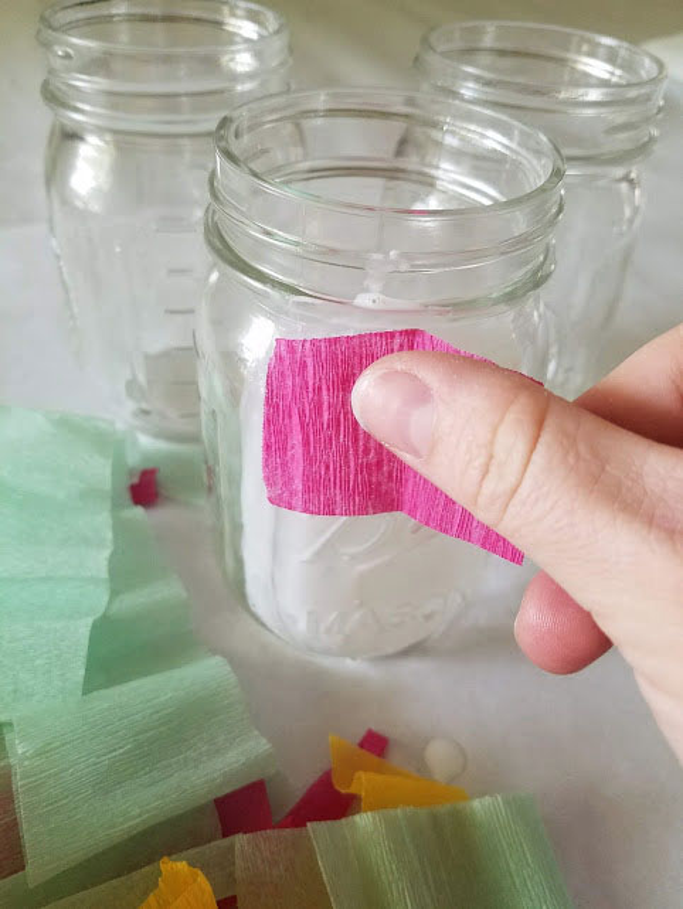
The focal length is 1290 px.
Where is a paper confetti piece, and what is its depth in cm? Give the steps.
Pixel: (131, 759)
Edge pixels: (20, 813), (244, 705)
Apparent span = √((244 - 20)² + (813 - 705)²) = 249 px
True span ≈ 5.4 cm
Depth = focal length × true span / apparent span = 1290 × 5.4 / 249 = 28.0 cm
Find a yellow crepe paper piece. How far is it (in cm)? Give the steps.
Pixel: (384, 780)
Edge pixels: (332, 763), (464, 800)
Apparent span = √((464 - 332)² + (800 - 763)²) = 137 px
True span ≈ 3.1 cm
Depth = focal length × true span / apparent span = 1290 × 3.1 / 137 = 29.2 cm
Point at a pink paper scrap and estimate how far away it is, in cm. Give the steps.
Pixel: (342, 445)
Edge pixels: (274, 351), (517, 564)
Apparent span = √((517 - 274)² + (564 - 351)²) = 323 px
True span ≈ 6.9 cm
Depth = focal length × true span / apparent span = 1290 × 6.9 / 323 = 27.6 cm
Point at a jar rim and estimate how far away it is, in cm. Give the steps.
Pixel: (379, 105)
Edge pixels: (217, 133), (563, 164)
Apparent span = √((563 - 217)² + (164 - 133)²) = 347 px
True span ≈ 8.1 cm
Depth = focal length × true span / apparent span = 1290 × 8.1 / 347 = 30.1 cm
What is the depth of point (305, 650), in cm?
33.5
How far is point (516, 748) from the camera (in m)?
0.32
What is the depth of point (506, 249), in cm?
26.1
